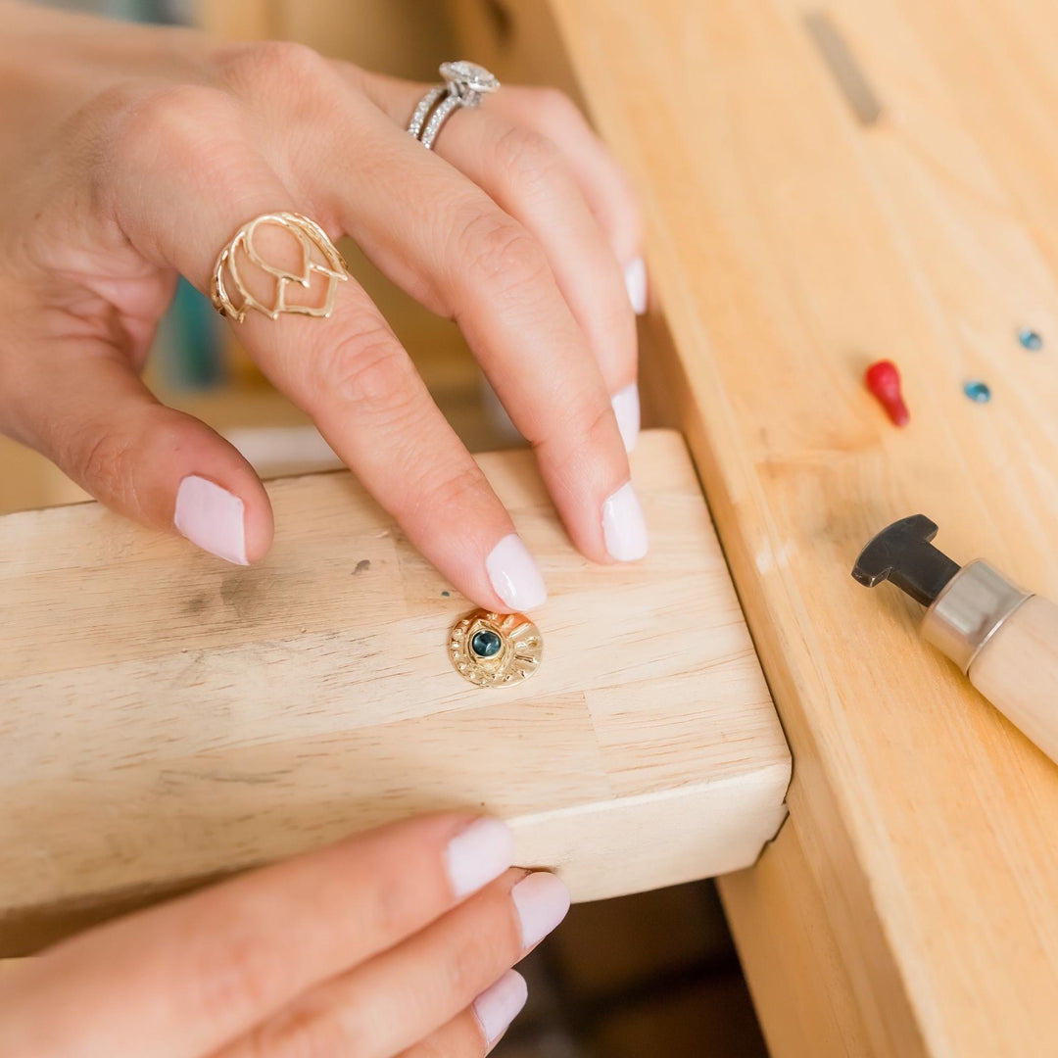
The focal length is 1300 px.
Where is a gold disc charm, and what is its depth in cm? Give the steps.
Pixel: (495, 648)
Endpoints: (449, 646), (543, 650)
Span in the image = sqrt((543 - 449)^2 + (650 - 646)^2) = 94 px
Physical span: about 1.3 cm
Depth = focal length * physical span / span in the image = 1300 * 1.3 / 94 = 18.0 cm
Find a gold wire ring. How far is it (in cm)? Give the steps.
Pixel: (281, 276)
Endpoints: (212, 286), (340, 254)
Span in the image = sqrt((340 - 212)^2 + (286 - 254)^2) = 132 px
Physical span: about 2.0 cm
Depth = focal length * physical span / span in the image = 1300 * 2.0 / 132 = 19.7 cm
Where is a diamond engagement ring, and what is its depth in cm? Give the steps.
Pixel: (450, 98)
Endpoints: (411, 134), (484, 67)
Span in the image = sqrt((484 - 411)^2 + (134 - 67)^2) = 99 px
Physical span: about 1.8 cm
Depth = focal length * physical span / span in the image = 1300 * 1.8 / 99 = 23.6 cm
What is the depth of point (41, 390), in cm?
21.0
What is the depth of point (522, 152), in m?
0.224
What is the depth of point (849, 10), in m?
0.254
